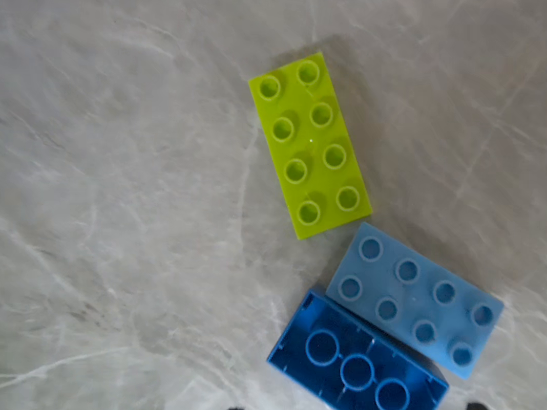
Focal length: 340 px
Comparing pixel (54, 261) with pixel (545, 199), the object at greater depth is pixel (54, 261).
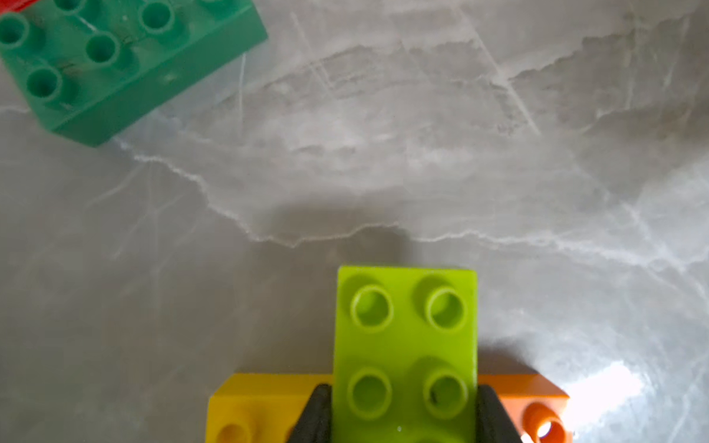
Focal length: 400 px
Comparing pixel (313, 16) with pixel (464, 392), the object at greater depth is pixel (313, 16).
